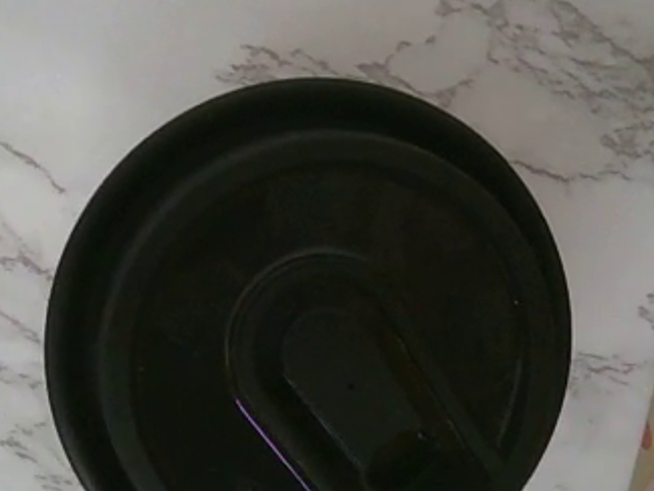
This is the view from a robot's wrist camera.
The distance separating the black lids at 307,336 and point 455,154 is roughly 4 centimetres.
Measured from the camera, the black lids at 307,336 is 12 centimetres away.
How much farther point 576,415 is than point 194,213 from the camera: 8 centimetres.
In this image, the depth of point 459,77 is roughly 20 centimetres.
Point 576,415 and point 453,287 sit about 9 centimetres from each other.
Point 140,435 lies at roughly 12 centimetres from the camera.
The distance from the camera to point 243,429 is 13 centimetres.
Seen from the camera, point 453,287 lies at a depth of 13 centimetres.
